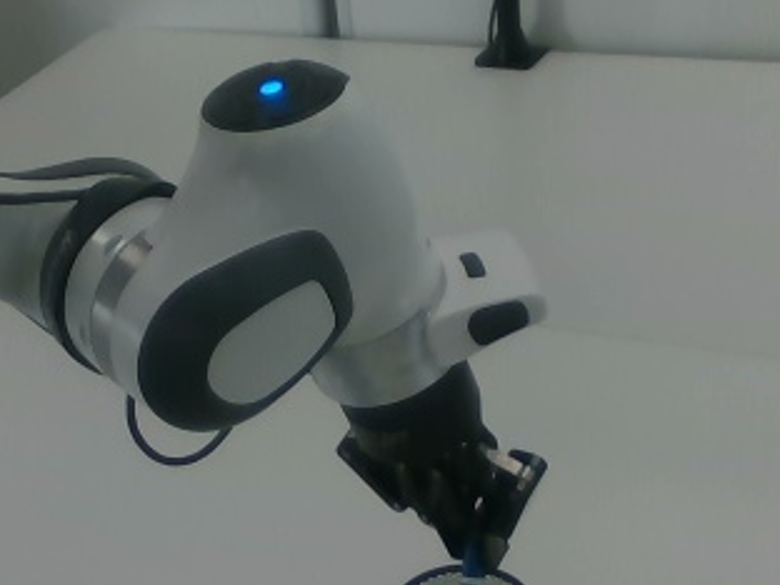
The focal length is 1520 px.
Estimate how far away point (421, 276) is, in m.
0.756
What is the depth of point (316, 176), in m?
0.691
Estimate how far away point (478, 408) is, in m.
0.835
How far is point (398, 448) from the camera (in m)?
0.821
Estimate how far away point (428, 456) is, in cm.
82.4
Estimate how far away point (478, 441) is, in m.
0.838
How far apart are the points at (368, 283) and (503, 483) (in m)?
0.175
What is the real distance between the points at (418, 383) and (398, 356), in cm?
2.4
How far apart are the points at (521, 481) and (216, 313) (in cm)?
24.1
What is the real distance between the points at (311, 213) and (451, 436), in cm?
18.1
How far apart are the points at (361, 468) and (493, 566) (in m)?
0.101
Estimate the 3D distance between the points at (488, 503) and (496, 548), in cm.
3.1
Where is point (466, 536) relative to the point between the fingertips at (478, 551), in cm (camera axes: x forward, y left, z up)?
0.5, 0.7, 0.9
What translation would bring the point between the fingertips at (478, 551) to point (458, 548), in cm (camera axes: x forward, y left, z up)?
0.0, 1.2, 0.1
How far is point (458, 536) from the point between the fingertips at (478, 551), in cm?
1.6
